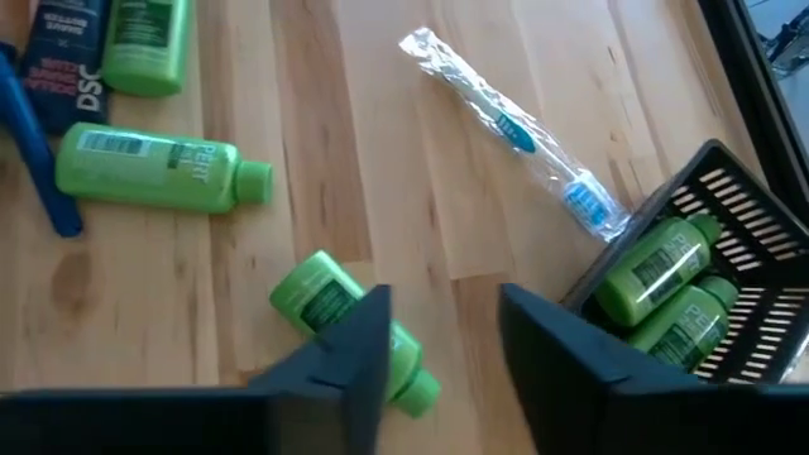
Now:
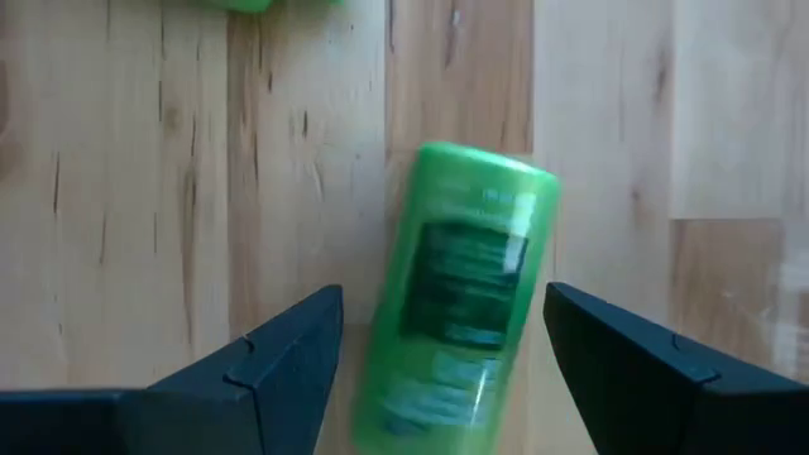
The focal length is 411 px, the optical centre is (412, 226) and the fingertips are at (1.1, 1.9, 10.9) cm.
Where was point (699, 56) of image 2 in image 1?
[447, 199]
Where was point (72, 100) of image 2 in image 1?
[126, 269]
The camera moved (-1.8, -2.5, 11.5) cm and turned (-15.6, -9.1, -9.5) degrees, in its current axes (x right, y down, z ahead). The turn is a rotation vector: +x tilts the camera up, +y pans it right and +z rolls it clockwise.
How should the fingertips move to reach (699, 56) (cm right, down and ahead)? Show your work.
In image 1: (447, 199)
Lens distortion: small
Without the rotation = (447, 199) rotated by (15.6, 9.1, 9.5) degrees = (532, 92)
Parallax in x = 532 - 699 = -167 px
Pixels from centre = 532 - 412 = 120 px
Depth = (focal length * move right - pixels from centre * move ahead) / parallax = (411 * (-1.8) - 120 * 11.5) / (-167) = (-739.8 - 1380) / (-167) = -2119.8 / (-167) = 12.7 cm
Right of the camera ≈ 9.0 cm
Down from the camera ≈ -5.4 cm
Offset = (right, down, depth) - fingertips = (9.0, -5.4, 12.7) - (1.1, 1.9, 10.9) = (7.9, -7.3, 1.8) cm
Would closing now pinch that exact spot? no
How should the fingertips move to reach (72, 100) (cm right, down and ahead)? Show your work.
In image 1: (126, 269)
Lens distortion: small
Without the rotation = (126, 269) rotated by (15.6, 9.1, 9.5) degrees = (215, 118)
Parallax in x = 215 - 72 = 143 px
Pixels from centre = 215 - 412 = -197 px
Depth = (focal length * move right - pixels from centre * move ahead) / parallax = (411 * (-1.8) - (-197) * 11.5) / 143 = (-739.8 - (-2265.5)) / 143 = 1525.7 / 143 = 10.7 cm
Right of the camera = (x - centre x) * depth / focal length = (72 - 412) * 10.7 / 411 = -8.9 cm
Down from the camera = (y - centre y) * depth / focal length = (100 - 226) * 10.7 / 411 = -3.3 cm
Offset = (right, down, depth) - fingertips = (-8.9, -3.3, 10.7) - (1.1, 1.9, 10.9) = (-10.0, -5.2, -0.2) cm
Would closing now pinch that exact spot? no
